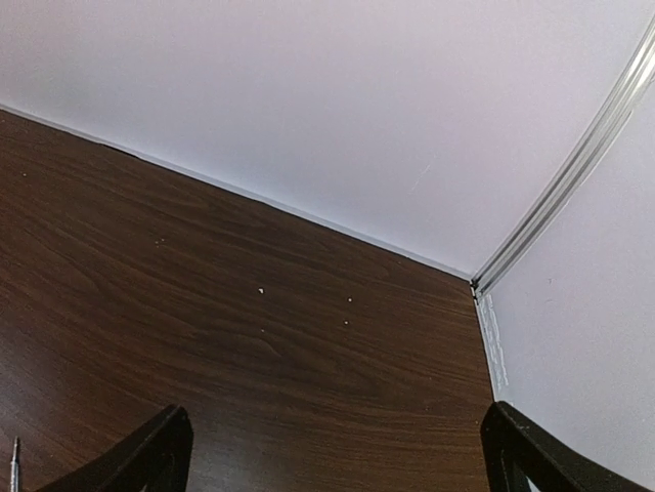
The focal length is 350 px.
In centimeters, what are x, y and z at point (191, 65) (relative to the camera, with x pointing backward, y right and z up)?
(-41.6, -19.7, 25.0)

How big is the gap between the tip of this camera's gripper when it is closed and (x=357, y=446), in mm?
249

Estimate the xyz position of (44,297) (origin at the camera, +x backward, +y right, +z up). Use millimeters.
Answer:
(-266, -294, -55)

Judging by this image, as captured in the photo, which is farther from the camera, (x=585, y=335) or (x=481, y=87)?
(x=481, y=87)

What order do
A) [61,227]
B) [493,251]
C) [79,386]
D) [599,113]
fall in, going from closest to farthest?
[79,386] < [61,227] < [599,113] < [493,251]

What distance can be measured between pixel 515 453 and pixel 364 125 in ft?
1.45

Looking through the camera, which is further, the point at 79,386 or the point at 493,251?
the point at 493,251

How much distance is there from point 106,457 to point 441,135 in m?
0.49

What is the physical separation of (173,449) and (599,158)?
0.59 m

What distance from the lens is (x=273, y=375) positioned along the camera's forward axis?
32.2cm

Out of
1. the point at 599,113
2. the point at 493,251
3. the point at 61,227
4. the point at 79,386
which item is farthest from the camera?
the point at 493,251

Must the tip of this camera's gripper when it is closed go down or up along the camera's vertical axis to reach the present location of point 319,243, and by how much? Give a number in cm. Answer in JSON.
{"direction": "up", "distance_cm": 5.5}

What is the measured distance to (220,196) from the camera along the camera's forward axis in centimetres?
48.7

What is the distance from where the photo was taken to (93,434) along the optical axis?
0.684 ft

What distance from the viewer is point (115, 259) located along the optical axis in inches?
13.31

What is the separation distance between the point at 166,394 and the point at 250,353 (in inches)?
3.77

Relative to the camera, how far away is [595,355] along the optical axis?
1.063 feet

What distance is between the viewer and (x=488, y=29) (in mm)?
356

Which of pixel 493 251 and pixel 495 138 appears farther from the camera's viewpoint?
pixel 493 251

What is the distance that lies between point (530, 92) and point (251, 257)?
44.1 cm

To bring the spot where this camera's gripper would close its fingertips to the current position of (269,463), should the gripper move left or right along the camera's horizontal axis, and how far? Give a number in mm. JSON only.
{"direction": "left", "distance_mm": 56}

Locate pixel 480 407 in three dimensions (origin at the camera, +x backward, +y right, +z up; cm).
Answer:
(-38.0, 18.8, -20.7)

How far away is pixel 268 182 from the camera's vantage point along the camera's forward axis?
52.3cm

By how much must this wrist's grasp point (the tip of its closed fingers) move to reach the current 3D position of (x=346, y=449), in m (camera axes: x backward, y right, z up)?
(-0.198, 0.012, -0.140)

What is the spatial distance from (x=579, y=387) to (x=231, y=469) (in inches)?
15.60

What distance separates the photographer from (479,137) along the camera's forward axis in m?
0.45

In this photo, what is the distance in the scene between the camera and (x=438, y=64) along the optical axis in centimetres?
39.5
